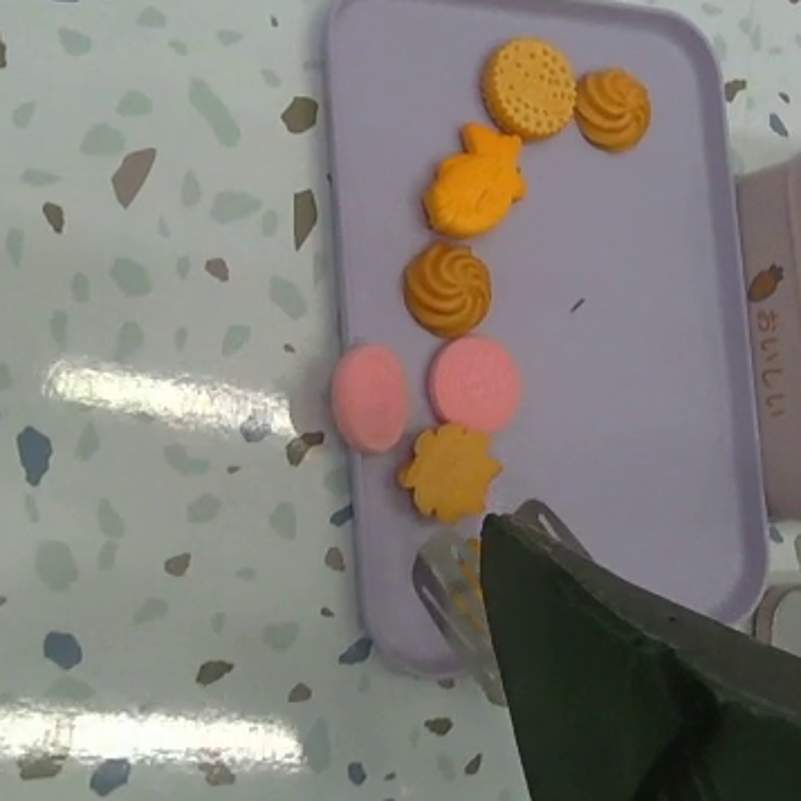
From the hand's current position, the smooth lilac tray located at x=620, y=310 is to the right.
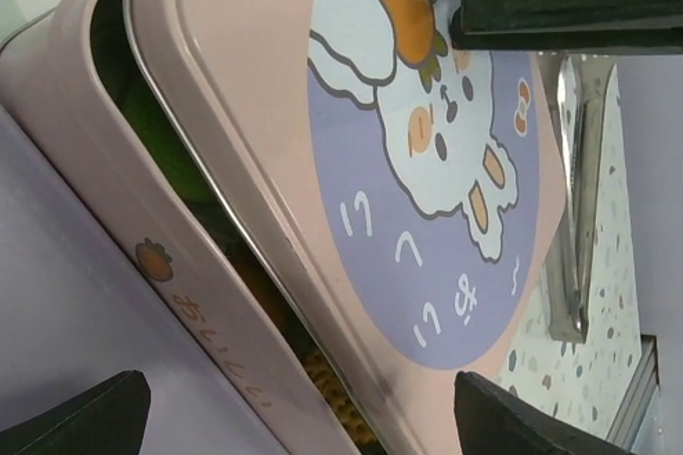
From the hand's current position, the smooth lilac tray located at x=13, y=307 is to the left.
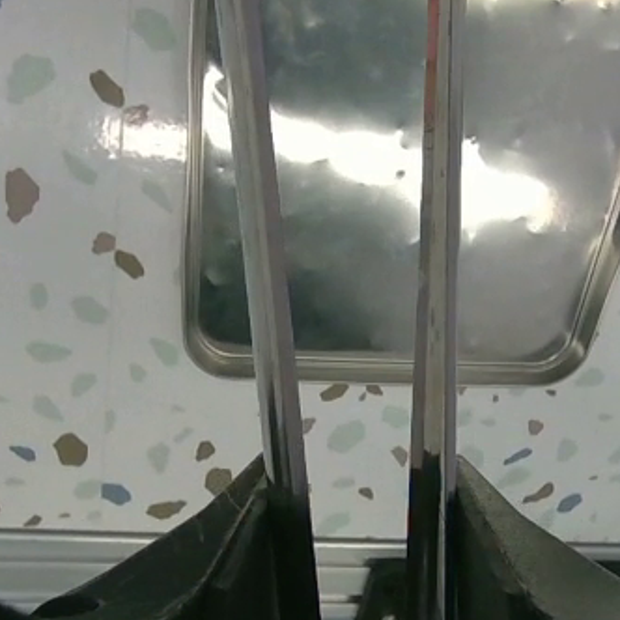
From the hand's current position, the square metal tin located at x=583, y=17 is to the right.
